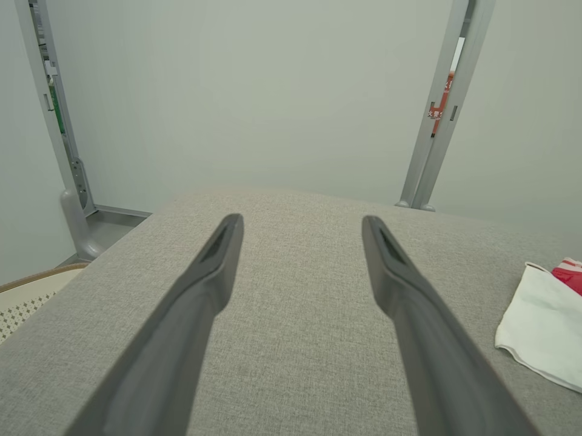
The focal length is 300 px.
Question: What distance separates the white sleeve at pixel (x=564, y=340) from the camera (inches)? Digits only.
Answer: 9.6

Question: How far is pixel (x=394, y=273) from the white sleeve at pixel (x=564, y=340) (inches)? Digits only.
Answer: 10.8

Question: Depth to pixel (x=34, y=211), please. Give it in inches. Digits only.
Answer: 24.2

